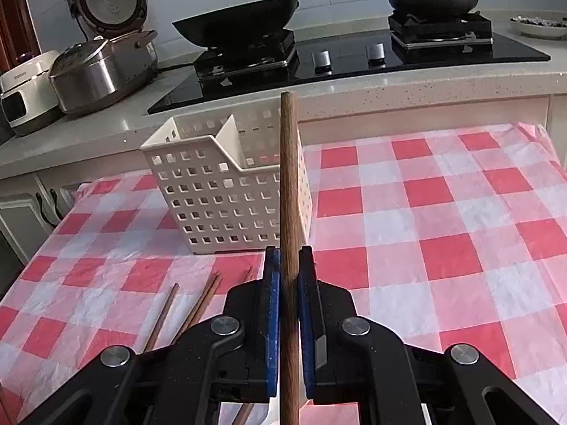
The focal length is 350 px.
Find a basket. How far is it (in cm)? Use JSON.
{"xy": [214, 163], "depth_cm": 32.4}
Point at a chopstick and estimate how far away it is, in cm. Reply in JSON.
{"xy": [155, 333], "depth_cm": 29.7}
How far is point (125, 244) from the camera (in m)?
0.444
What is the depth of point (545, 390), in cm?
16.3
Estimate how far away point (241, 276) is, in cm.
35.1
